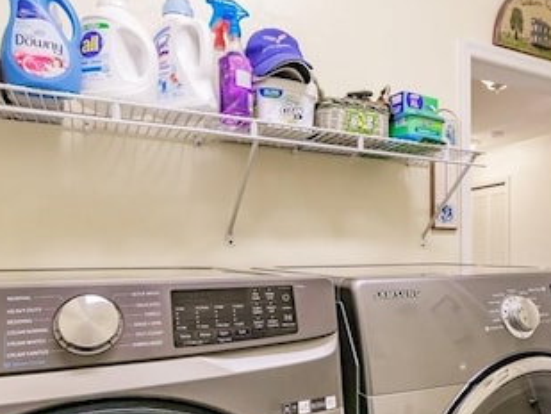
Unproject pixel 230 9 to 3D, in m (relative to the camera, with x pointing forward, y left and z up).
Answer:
(1.34, 0.09, 0.46)

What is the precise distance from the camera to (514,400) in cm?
88

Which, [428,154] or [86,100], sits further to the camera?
[428,154]

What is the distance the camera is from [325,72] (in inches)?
62.9

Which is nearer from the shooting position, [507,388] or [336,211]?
[507,388]

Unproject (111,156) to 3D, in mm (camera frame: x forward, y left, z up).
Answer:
(1379, 381, 112)

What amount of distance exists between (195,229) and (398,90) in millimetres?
802

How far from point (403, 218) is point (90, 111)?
93cm

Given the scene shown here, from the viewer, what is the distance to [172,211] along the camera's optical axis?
140 cm

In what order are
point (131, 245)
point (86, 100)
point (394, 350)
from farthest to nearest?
point (131, 245) → point (86, 100) → point (394, 350)

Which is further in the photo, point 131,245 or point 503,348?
point 131,245

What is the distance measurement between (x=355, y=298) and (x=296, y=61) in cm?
68

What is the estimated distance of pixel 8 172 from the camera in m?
1.30

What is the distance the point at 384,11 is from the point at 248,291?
127cm

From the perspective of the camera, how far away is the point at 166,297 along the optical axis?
2.31ft

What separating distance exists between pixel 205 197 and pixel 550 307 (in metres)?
0.91

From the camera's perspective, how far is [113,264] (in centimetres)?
134

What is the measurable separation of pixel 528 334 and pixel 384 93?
0.86 m

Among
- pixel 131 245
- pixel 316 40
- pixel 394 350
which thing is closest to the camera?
pixel 394 350

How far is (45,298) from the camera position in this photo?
2.14ft

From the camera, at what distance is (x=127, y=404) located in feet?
2.12

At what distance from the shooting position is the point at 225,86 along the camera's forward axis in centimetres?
128

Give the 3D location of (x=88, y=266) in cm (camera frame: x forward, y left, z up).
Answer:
(131, 43, -15)
